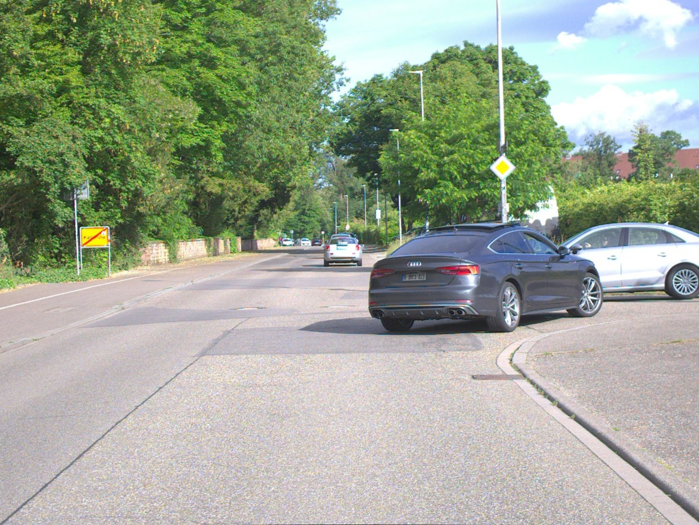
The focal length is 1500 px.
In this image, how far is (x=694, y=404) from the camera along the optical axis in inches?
476

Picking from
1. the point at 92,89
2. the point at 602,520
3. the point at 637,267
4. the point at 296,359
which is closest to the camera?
the point at 602,520

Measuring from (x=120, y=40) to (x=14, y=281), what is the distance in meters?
13.8

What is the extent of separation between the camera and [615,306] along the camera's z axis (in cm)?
2421

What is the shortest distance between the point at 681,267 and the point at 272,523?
63.6 ft

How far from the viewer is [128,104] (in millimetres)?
51859

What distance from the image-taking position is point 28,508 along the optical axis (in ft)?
27.6

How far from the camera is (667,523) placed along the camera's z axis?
768 centimetres

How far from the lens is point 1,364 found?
63.0 feet

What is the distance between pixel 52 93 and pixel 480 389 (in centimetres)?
3919

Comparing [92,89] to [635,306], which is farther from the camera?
[92,89]

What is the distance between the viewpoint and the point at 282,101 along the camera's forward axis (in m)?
78.7

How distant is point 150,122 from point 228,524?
4580 cm

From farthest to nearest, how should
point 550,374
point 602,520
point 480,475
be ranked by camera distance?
point 550,374 → point 480,475 → point 602,520

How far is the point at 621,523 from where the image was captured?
7766 millimetres

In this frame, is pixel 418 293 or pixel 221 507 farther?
pixel 418 293

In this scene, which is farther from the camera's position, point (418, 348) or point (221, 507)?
point (418, 348)

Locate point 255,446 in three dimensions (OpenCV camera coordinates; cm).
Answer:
(-66, 127, 1045)

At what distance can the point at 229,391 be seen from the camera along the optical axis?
45.8 ft

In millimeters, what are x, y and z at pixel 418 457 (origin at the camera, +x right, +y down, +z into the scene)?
(462, 1291, 9996)

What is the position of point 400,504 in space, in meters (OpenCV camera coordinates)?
(0.28, 1.32, 8.25)

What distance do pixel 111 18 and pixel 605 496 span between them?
4583 cm

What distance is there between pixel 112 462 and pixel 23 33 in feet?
127
